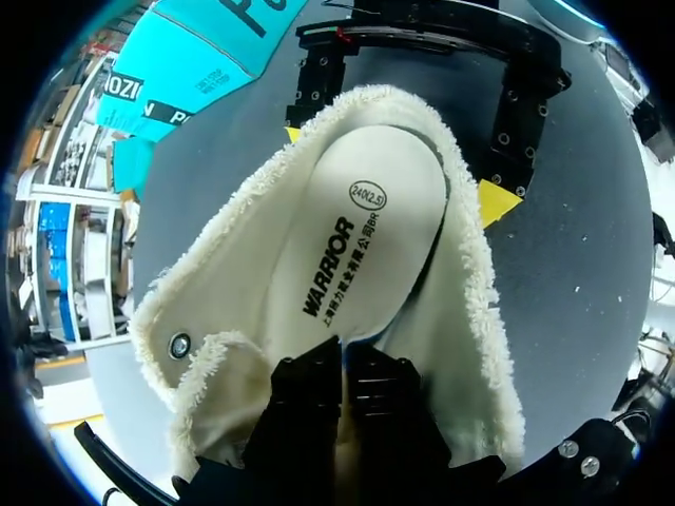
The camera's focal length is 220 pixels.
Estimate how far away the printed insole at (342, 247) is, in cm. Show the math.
True span ≈ 6.2 cm
Endpoints: (291, 227), (416, 277)
Span in the image = sqrt((416 - 291)^2 + (277 - 227)^2) = 135 px
Depth = focal length * true span / span in the image = 220 * 6.2 / 135 = 10.1 cm
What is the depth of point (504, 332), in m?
0.09
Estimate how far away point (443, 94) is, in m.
0.10
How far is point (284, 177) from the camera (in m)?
0.09
